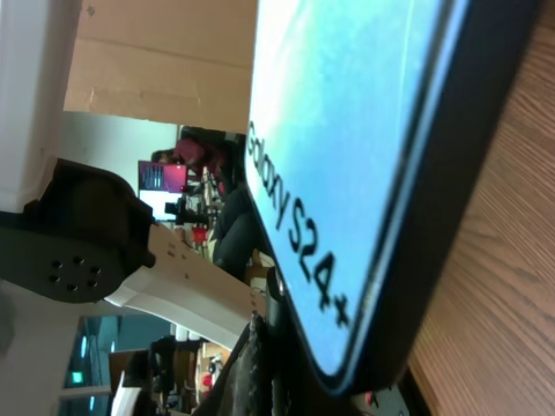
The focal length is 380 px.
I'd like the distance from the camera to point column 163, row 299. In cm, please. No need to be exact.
roughly 31 cm

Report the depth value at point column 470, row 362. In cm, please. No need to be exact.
roughly 35 cm

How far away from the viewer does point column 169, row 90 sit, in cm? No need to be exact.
roughly 80 cm

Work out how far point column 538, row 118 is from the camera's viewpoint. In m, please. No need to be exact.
roughly 0.29 m

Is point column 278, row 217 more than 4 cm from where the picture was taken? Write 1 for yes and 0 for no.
1

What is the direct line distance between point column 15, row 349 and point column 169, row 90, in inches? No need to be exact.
roughly 177 in

